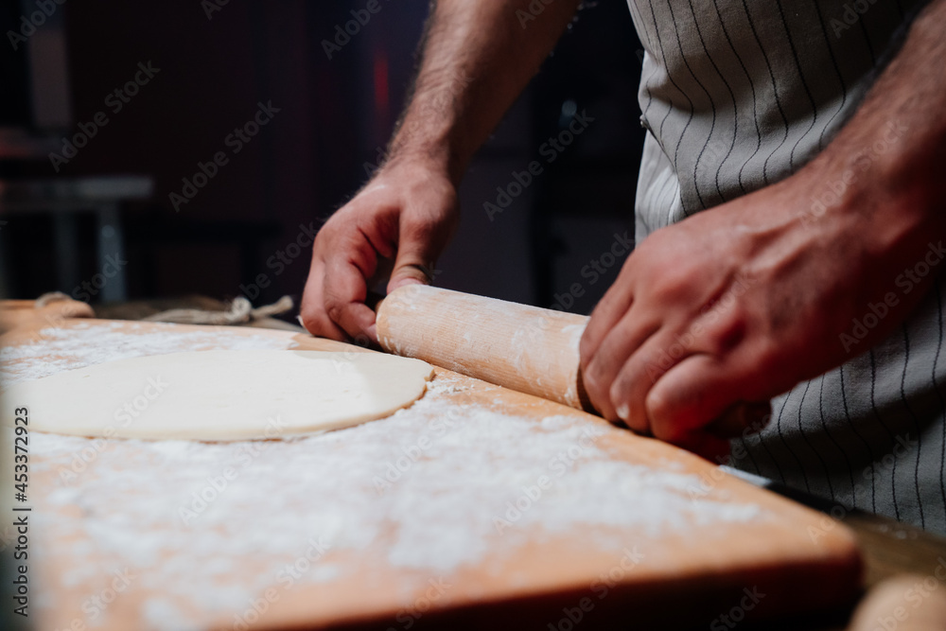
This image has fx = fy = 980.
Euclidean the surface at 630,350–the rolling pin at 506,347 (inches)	5
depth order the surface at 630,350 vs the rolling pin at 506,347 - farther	rolling pin at 506,347
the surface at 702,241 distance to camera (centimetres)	52
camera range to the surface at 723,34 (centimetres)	68
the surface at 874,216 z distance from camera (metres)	0.51
